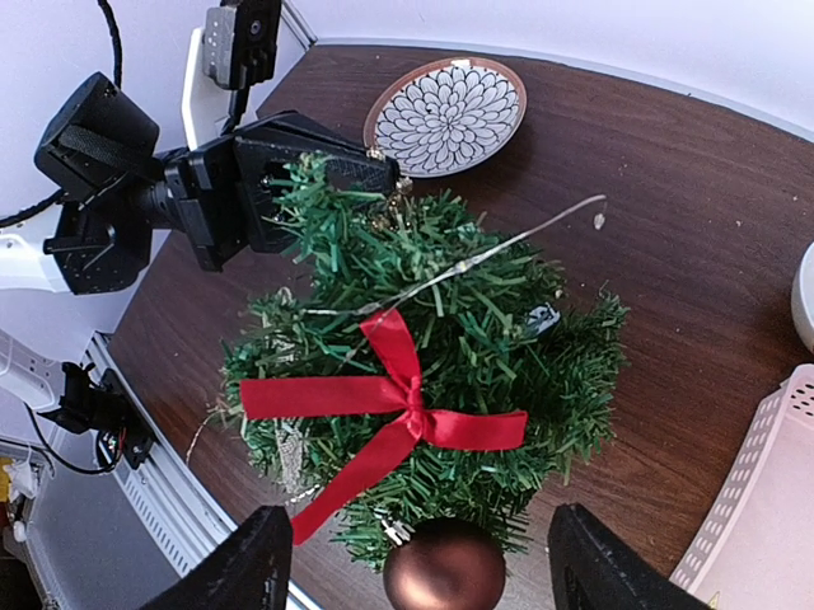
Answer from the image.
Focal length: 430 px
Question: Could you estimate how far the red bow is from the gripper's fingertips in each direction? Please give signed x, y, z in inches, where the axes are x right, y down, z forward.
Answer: (-0.1, -0.9, 1.9)

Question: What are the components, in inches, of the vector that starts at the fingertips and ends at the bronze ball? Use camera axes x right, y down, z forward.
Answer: (0.4, 1.6, 1.5)

